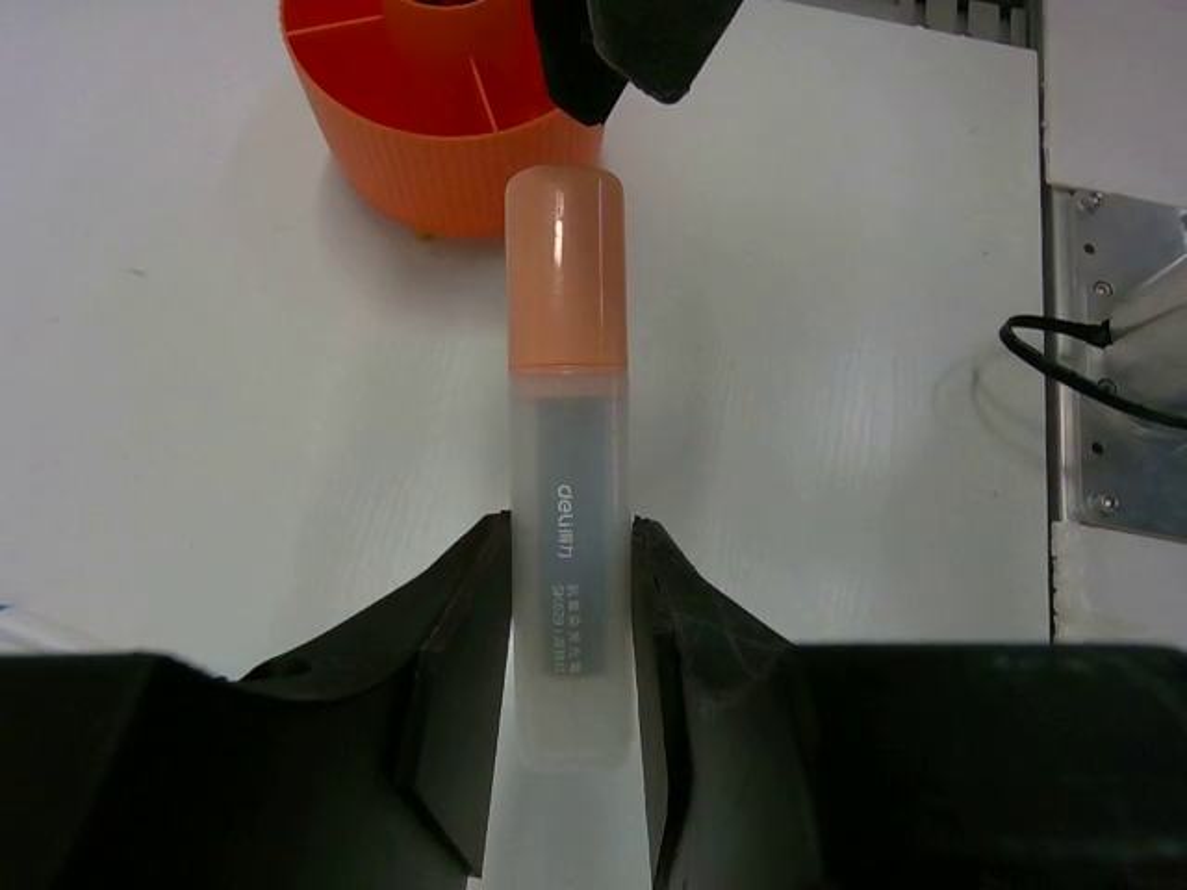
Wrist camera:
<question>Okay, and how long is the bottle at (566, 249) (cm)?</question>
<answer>11 centimeters</answer>
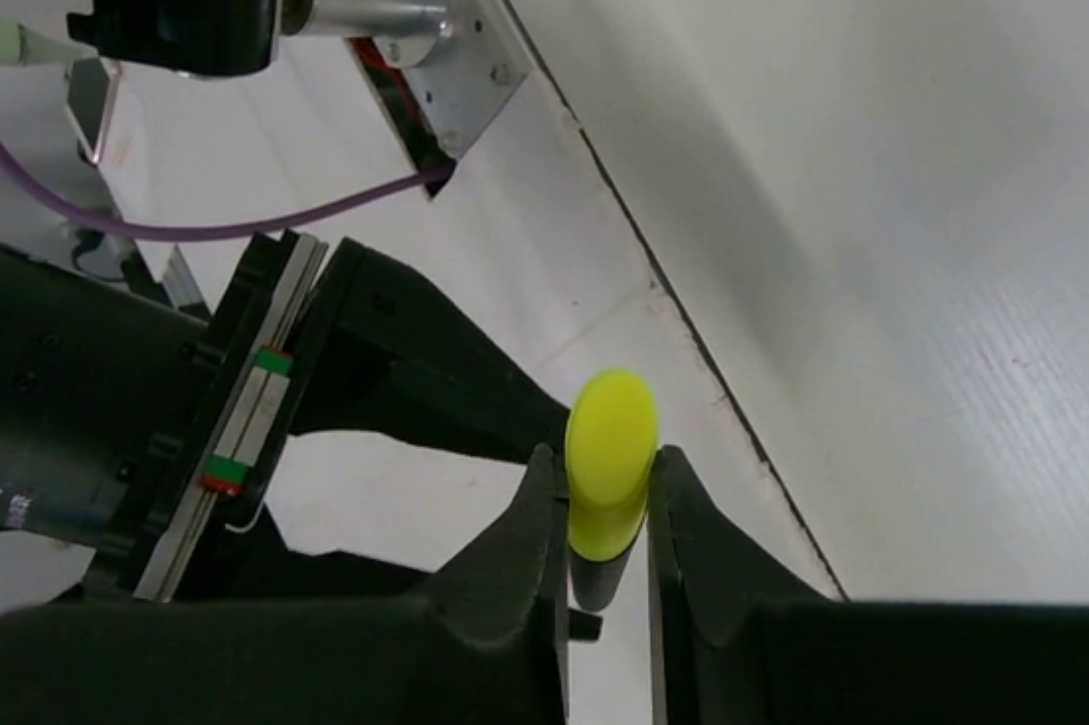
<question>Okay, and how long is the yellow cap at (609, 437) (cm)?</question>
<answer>3 centimeters</answer>
